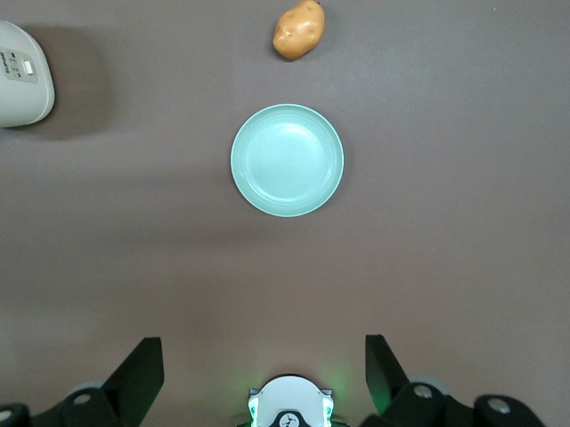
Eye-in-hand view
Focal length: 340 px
Say the depth of the point at 271,120. In inches, please.
23.5
Please identify which of the point at 293,351 and the button at 28,67 is nearest the camera.
button at 28,67
How far away from the viewer does the point at 488,195 sit? In inches, please.
25.3
